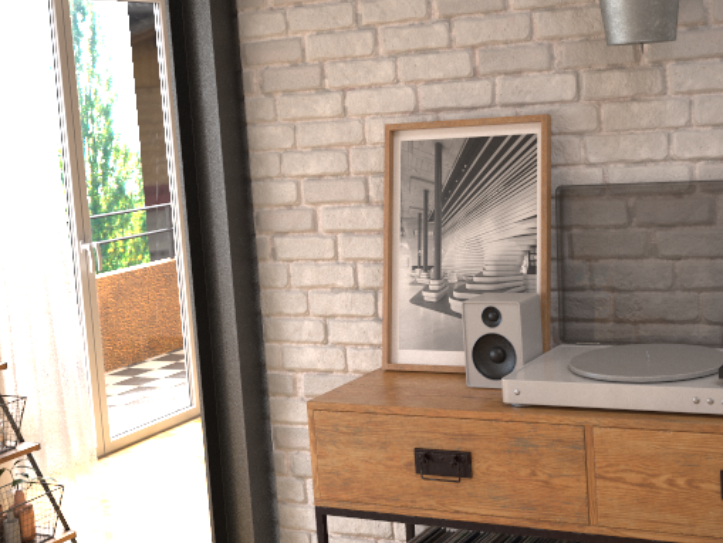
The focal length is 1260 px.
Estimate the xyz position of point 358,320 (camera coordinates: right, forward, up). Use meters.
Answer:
(-0.01, 3.16, -0.12)

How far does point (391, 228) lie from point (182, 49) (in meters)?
0.75

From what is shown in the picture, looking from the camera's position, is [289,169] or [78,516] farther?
[78,516]

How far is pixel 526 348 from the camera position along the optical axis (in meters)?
2.67

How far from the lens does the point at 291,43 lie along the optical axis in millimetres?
3132

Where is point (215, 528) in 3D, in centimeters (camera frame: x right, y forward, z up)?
(-39, 336, -68)

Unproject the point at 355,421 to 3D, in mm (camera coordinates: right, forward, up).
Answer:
(-12, 2663, -315)

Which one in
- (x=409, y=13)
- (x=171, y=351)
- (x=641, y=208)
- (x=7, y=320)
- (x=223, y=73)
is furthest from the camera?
(x=171, y=351)

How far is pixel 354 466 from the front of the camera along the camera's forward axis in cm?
268

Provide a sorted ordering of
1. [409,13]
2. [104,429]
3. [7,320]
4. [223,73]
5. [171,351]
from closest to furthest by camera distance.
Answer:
[409,13]
[223,73]
[7,320]
[104,429]
[171,351]

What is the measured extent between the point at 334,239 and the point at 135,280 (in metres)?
3.35

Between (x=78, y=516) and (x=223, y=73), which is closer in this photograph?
(x=223, y=73)

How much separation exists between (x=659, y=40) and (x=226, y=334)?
141 cm

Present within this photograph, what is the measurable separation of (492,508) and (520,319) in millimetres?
397

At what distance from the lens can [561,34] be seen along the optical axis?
2794 millimetres

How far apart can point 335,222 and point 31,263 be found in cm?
251

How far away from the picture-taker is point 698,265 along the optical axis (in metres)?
2.70

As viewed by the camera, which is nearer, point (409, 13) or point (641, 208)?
point (641, 208)

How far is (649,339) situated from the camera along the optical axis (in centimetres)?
276

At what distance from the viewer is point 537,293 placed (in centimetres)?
274

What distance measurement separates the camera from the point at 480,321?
2.69m

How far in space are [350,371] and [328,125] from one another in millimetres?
622

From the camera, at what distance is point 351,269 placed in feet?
10.3
